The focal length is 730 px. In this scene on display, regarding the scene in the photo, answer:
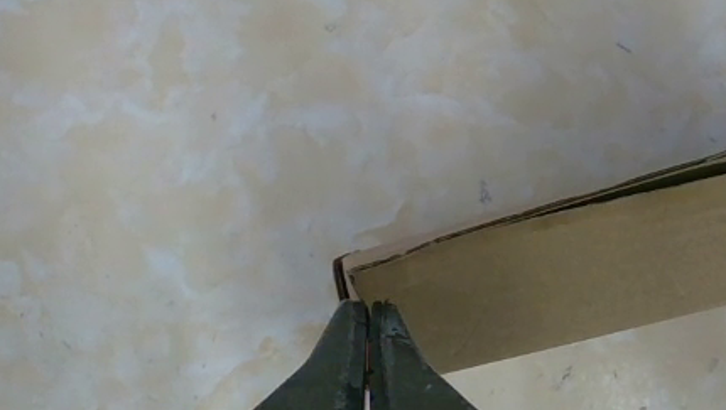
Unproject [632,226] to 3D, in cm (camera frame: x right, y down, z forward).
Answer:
(6.0, 0.5, 16.3)

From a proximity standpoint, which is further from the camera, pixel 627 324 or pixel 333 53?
pixel 333 53

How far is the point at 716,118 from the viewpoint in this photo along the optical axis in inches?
12.36

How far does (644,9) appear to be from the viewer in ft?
1.064

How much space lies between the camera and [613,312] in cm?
16.6

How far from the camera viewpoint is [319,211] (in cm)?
30.4

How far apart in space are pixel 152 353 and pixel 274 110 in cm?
11.2

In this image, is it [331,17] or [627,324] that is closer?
[627,324]

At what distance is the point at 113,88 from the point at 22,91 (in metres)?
0.039

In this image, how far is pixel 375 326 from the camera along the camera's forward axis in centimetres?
13.0

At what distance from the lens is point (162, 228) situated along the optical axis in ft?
0.990

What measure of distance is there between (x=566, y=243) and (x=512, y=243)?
0.041ft

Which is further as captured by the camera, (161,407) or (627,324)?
(161,407)

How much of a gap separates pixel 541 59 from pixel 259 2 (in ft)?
0.413

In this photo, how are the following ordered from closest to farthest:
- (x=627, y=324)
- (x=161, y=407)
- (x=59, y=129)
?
(x=627, y=324)
(x=161, y=407)
(x=59, y=129)

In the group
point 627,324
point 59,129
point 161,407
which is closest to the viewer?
point 627,324

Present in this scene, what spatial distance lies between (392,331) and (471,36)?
8.77 inches

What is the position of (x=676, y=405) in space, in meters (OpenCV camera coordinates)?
(0.126, 0.081, 0.289)

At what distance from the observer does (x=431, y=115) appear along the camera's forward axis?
313 mm

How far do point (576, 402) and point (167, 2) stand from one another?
0.242 metres

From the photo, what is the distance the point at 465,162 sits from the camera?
309 millimetres

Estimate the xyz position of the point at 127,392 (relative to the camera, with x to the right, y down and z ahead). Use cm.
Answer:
(-9.4, 7.5, 28.8)

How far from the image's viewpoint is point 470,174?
30.8 centimetres
